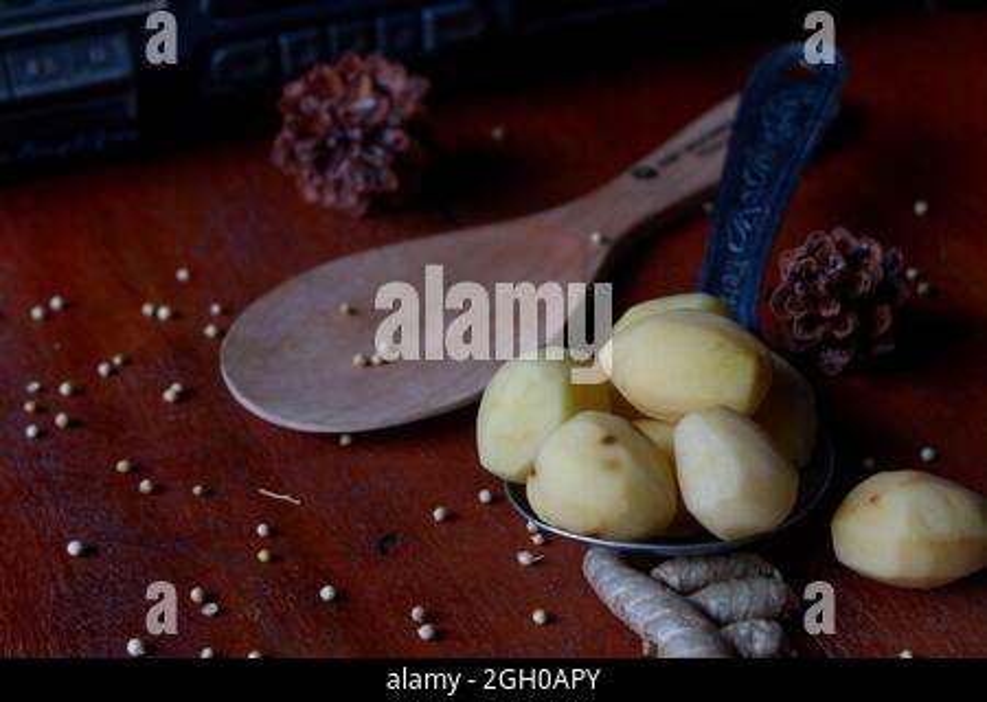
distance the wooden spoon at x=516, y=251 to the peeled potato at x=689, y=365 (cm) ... 14.6
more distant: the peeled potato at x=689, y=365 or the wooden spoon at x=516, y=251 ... wooden spoon
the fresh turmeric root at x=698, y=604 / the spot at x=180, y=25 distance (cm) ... 30.1
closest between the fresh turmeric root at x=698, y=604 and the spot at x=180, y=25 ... fresh turmeric root at x=698, y=604
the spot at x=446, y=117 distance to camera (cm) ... 83.4
